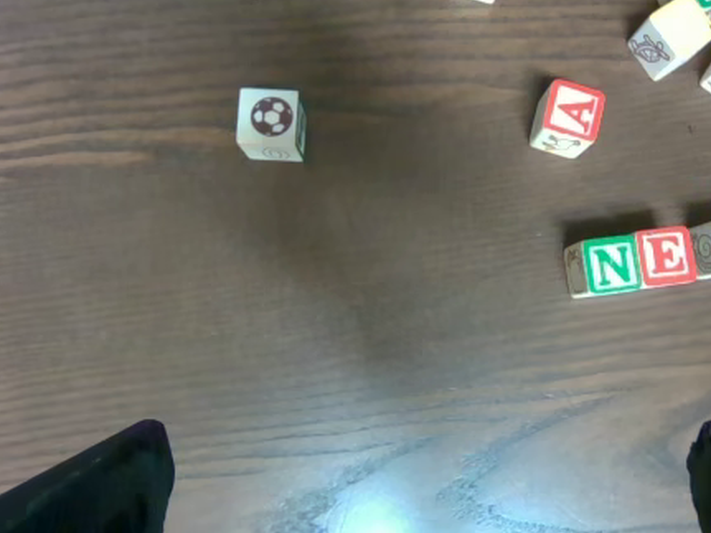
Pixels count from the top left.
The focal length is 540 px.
From the camera's point of view, is point (619,17) more than 0.7 meters away? (Y/N)
=> N
What depth does the camera see point (144,462) at? (Unit: metres)
=> Looks like 0.095 meters.
How much distance separates the camera from point (139,5)? (Unit: metres)
=> The depth is 0.325 meters.
How far into the scene is point (197,413), counting from the camera? (Unit: metres)
=> Around 0.298 meters.
From where this photo was taken, how far away is point (116,283)? (Unit: metres)
=> That's 0.308 meters.
